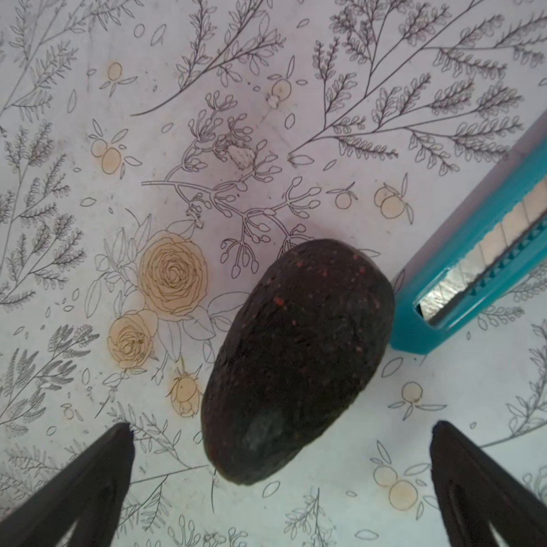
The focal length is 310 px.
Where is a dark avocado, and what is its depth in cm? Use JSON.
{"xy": [301, 352], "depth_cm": 9.4}
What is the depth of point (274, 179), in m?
0.14
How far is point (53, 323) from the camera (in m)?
0.17
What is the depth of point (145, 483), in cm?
16.1
